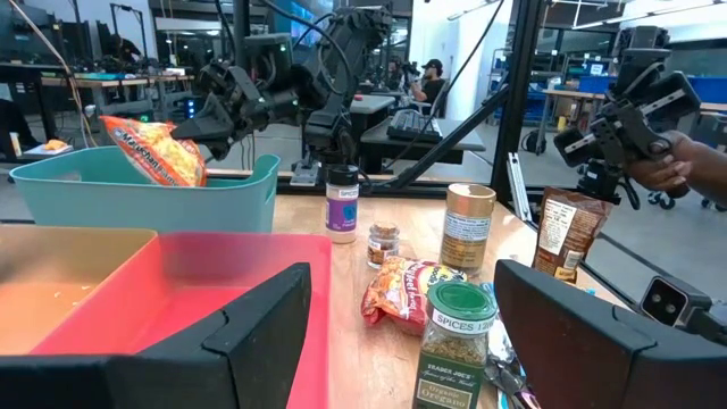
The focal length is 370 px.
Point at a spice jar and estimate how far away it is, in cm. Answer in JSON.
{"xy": [453, 340], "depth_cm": 22.4}
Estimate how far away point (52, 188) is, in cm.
36.9
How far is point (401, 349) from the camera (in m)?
0.34
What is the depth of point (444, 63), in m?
4.47
